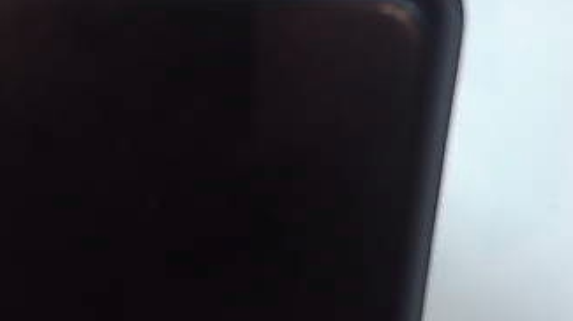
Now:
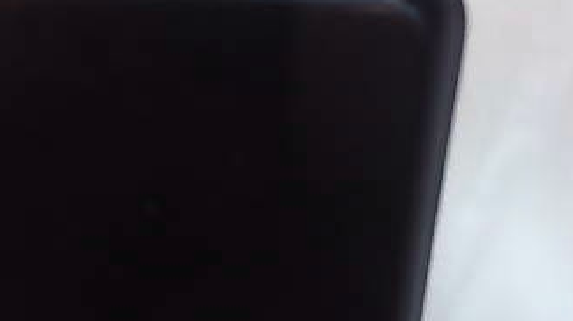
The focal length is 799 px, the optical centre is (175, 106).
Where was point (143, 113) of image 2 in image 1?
moved
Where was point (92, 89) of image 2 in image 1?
moved
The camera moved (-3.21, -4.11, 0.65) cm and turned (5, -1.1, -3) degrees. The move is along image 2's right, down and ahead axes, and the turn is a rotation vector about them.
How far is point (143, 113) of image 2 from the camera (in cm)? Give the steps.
In image 1: it moved, so can't triangulate
Depth ≈ 7.4 cm
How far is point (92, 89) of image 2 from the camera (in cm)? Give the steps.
In image 1: it moved, so can't triangulate
Depth ≈ 7.4 cm
